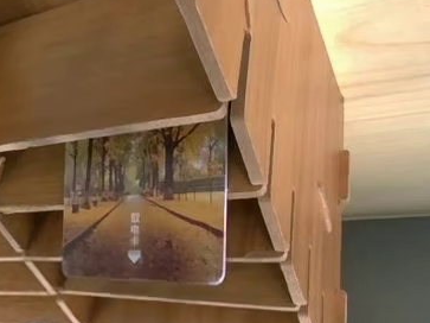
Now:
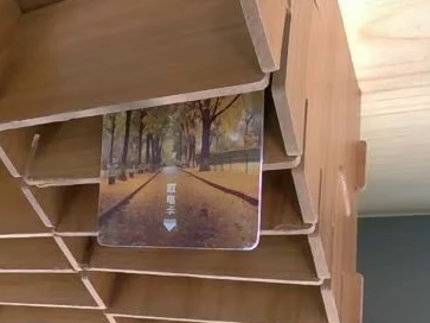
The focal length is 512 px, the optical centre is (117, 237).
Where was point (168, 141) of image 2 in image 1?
[131, 168]
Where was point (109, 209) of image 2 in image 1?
[73, 239]
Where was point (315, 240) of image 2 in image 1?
[288, 268]
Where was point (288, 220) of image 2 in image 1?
[259, 246]
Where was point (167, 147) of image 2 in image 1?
[130, 175]
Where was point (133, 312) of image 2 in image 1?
out of view
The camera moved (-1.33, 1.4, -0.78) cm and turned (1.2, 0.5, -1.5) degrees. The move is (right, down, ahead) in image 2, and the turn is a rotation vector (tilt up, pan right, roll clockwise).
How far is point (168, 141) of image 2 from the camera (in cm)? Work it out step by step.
Same point in image 1: (131, 168)
Lens distortion: small
With the camera's turn undone = (131, 168) rotated by (-1.2, -0.5, 1.5) degrees = (128, 179)
Shift in x = 128 - 168 = -40 px
Pixels from centre = 128 - 117 = 11 px
Depth = (focal length × move right - pixels from centre × move ahead) / shift = (512 × (-1.33) - 11 × (-0.78)) / (-40) = (-680.96 - (-8.58)) / (-40) = -672.38 / (-40) = 16.8 cm
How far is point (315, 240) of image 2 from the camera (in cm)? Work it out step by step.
Same point in image 1: (288, 268)
Lens distortion: small
With the camera's turn undone = (288, 268) rotated by (-1.2, -0.5, 1.5) degrees = (282, 283)
Shift in y = 283 - 240 = 43 px
Pixels from centre = 283 - 237 = 46 px
Depth = (focal length × move down - pixels from centre × move ahead) / shift = (512 × 1.4 - 46 × (-0.78)) / 43 = (716.8 - (-35.88)) / 43 = 752.68 / 43 = 17.5 cm
